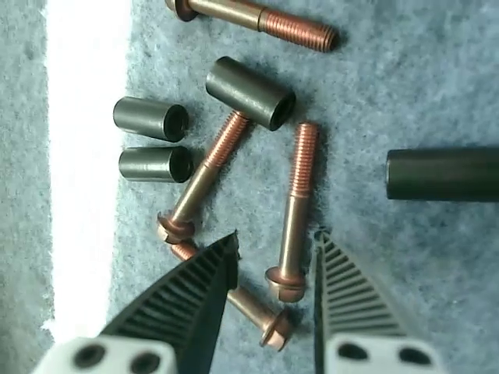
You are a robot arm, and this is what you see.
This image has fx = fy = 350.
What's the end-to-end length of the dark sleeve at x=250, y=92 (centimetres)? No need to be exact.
approx. 4 centimetres
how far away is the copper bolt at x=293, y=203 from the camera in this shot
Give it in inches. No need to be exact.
approx. 6 inches
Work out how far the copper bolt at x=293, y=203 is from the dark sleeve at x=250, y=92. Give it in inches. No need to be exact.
approx. 2 inches
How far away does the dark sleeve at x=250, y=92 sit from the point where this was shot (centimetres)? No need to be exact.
approx. 14 centimetres
